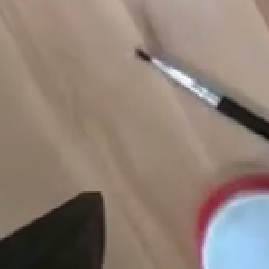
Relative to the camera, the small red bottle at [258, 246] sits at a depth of 4.9 inches.
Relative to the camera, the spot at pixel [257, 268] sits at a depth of 4.9 inches.
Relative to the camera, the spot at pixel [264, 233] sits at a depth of 4.9 inches.
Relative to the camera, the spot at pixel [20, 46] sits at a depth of 9.2 inches.
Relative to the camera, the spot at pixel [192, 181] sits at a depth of 8.8 inches.
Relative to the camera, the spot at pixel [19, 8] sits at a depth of 9.2 inches.
